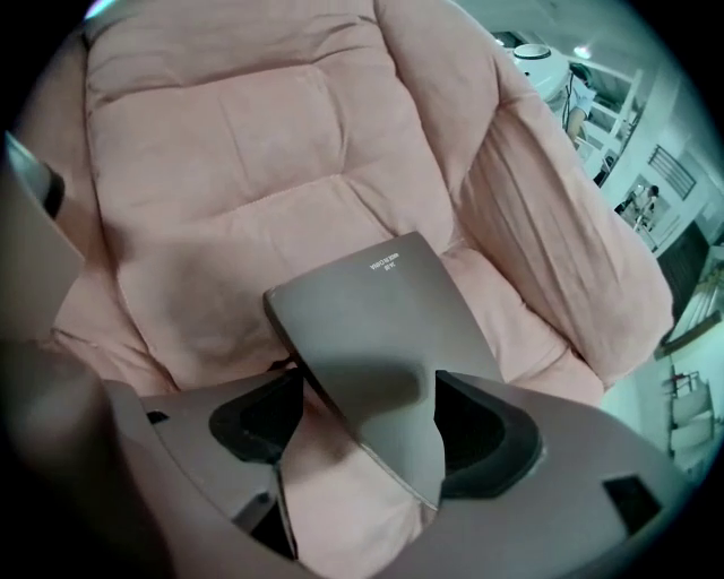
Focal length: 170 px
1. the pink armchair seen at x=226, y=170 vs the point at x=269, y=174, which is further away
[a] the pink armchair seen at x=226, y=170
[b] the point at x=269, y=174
b
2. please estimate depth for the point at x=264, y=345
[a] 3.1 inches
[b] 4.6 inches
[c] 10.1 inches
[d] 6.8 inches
b
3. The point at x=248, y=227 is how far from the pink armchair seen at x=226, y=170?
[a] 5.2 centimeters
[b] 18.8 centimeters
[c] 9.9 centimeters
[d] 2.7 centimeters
a
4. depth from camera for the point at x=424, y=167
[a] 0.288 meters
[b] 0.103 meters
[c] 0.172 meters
c
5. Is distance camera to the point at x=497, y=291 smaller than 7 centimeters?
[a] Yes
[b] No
b
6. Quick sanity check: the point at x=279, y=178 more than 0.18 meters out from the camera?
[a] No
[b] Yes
a
